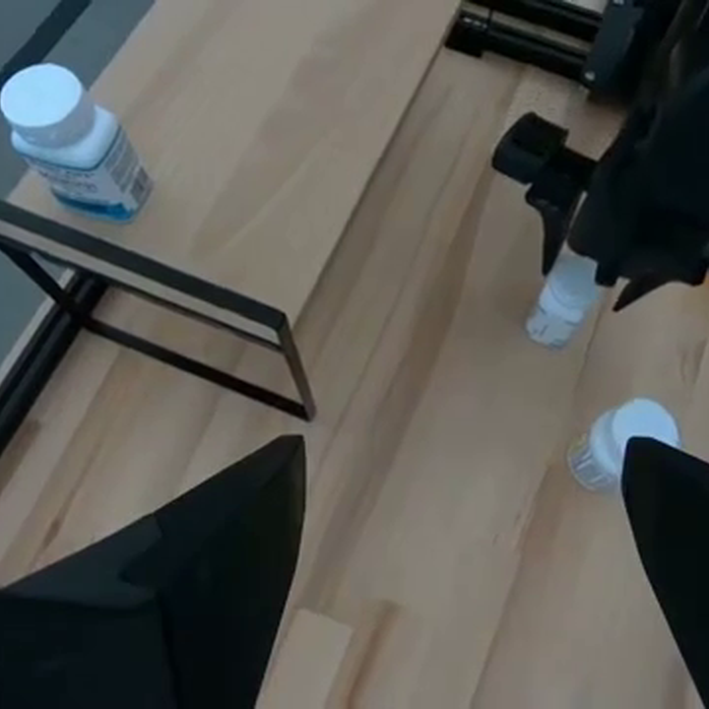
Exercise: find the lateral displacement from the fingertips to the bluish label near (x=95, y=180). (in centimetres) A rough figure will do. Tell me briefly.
Something like 18 centimeters to the left.
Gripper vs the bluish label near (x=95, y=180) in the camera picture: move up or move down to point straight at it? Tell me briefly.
Up, as the camera sees it.
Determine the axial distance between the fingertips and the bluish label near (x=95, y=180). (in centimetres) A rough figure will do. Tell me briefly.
About 26 centimeters, forward only.
